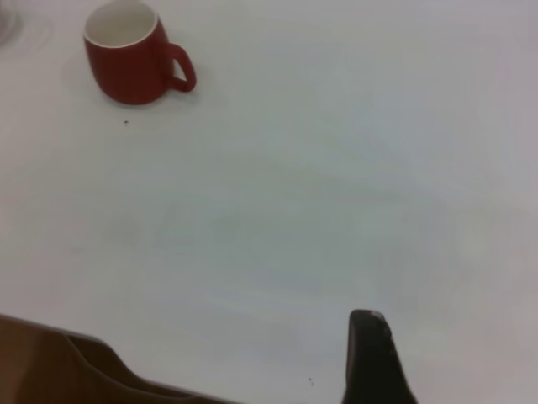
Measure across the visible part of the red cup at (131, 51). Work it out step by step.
Actual size ≈ 9.3 cm
Opposite edges: (89, 64), (169, 41)
Size in pixels = sqrt((169 - 89)^2 + (64 - 41)^2) = 83 px
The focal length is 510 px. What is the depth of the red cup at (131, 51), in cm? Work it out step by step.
Depth = focal length * actual size / size in pixels = 510 * 9.3 / 83 = 57.1 cm
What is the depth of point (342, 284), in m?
0.497
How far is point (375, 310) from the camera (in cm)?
48.4
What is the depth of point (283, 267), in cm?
50.7
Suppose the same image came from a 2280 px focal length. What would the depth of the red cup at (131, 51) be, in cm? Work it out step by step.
Depth = focal length * actual size / size in pixels = 2280 * 9.3 / 83 = 255.5 cm
